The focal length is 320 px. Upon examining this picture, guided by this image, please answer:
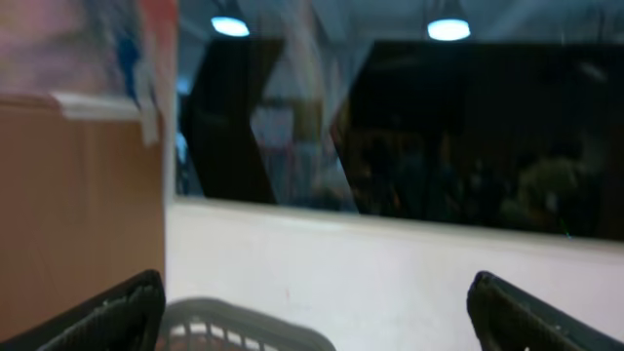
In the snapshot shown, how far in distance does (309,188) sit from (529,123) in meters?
0.52

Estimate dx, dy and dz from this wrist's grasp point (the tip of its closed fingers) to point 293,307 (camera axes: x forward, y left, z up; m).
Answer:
(0.714, 0.050, -0.303)

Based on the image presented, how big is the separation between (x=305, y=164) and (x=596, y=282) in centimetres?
68.6

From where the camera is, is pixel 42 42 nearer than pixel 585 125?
Yes

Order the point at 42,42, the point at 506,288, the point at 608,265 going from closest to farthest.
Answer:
the point at 506,288 → the point at 42,42 → the point at 608,265

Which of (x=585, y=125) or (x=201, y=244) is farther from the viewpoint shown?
(x=201, y=244)

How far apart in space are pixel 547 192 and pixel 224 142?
2.534 feet

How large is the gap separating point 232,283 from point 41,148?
514mm

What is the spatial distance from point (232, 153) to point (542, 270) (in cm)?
77.3

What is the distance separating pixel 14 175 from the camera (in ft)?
1.55

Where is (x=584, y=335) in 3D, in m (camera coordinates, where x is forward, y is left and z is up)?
(0.059, -0.051, -0.030)

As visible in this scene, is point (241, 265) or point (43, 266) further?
point (241, 265)

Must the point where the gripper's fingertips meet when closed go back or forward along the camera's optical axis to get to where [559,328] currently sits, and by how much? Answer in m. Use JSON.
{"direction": "back", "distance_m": 0.033}

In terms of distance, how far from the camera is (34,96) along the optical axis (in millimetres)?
491

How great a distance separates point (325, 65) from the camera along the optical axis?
0.74 metres

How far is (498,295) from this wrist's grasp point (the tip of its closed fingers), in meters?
0.05

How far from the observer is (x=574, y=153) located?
68.3cm

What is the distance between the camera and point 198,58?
0.80 m

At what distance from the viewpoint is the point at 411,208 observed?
0.76m

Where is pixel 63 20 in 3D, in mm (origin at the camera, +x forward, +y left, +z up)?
(526, 420, 261)

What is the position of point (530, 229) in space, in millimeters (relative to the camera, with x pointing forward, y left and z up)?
(717, -496, -122)

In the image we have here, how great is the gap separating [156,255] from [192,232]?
10.6 centimetres

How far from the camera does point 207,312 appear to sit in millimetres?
535

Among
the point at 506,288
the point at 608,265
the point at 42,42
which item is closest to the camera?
the point at 506,288

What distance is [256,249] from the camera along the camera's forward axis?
0.81 m

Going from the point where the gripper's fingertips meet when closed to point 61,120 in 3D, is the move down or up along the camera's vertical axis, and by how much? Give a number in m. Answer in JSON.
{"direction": "up", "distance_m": 0.129}

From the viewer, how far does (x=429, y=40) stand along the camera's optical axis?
69.5cm
